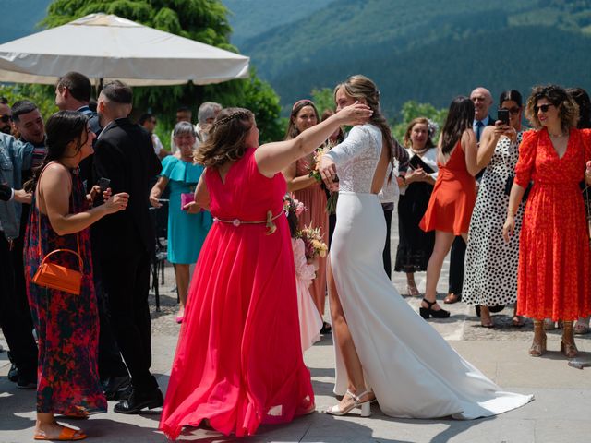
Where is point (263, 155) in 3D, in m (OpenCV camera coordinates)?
(-0.19, -0.38, 5.21)

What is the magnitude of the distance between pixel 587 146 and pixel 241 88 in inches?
1013

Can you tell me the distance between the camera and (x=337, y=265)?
567 centimetres

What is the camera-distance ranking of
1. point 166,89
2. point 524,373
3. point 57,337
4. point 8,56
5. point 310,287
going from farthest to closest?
point 166,89 > point 8,56 > point 310,287 > point 524,373 > point 57,337

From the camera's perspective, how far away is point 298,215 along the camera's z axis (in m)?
7.36

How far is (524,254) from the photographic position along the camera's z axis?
7172 mm

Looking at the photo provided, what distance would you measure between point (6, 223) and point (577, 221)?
170 inches

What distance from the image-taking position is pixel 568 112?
6.95 metres

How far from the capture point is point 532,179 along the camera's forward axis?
7262mm

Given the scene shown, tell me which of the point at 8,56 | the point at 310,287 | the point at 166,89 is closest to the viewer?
the point at 310,287

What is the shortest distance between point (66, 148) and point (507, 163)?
4476 mm

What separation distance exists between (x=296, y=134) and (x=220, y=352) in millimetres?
3261

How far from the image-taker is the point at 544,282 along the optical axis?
7047 mm

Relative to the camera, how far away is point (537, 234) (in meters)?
7.07

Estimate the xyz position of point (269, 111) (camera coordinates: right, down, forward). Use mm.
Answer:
(-953, -3995, 32344)

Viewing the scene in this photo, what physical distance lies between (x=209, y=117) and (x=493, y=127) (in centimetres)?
325

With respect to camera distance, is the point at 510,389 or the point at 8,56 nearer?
the point at 510,389

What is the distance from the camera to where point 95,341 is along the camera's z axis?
5477mm

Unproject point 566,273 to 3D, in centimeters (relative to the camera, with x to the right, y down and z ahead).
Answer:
(212, 41, 698)

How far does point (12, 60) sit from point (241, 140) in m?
5.56

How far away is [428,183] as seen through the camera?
10.3 m

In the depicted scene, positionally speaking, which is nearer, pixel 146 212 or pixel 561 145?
pixel 146 212

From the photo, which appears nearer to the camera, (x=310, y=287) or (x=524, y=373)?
(x=524, y=373)
